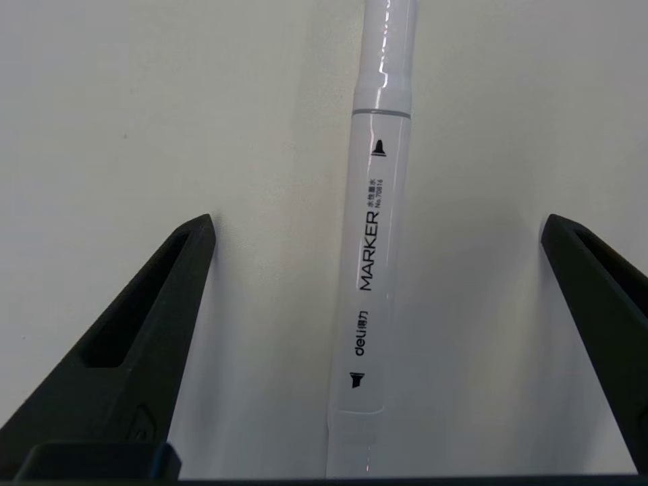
### Guess how far the marker near (376, 237) is from the lens. Give it in centimetres. Reply in plain English.
The distance from the camera to the marker near (376, 237) is 11.5 cm.

### Tell me the distance from the camera to the spot at pixel (59, 196). Give it in centimetres. Reply in plain English.
The picture puts the spot at pixel (59, 196) at a depth of 13.8 cm.

### So how far away from us is the spot at pixel (343, 181) in this picture? Give it in centimetres. Reply in plain English.
Looking through the camera, the spot at pixel (343, 181) is about 13.0 cm away.

### Judging from the image, how far is the marker near (376, 237) from the spot at pixel (343, 181)? Give it in centimetres. Reply in plain English.
The direct distance between the marker near (376, 237) and the spot at pixel (343, 181) works out to 2.4 cm.

### Depth of the spot at pixel (173, 36) from the viewer? Give it in centimetres. Reply in plain English.
From the viewpoint of this photo, the spot at pixel (173, 36) is 13.2 cm away.

### Guess how far the spot at pixel (341, 130) is from the lens. Give it in centimetres. Reply in plain English.
The spot at pixel (341, 130) appears at a camera distance of 12.9 cm.

### What is the depth value of the spot at pixel (96, 69)? Give it in centimetres. Reply in plain English.
The picture puts the spot at pixel (96, 69) at a depth of 13.4 cm.

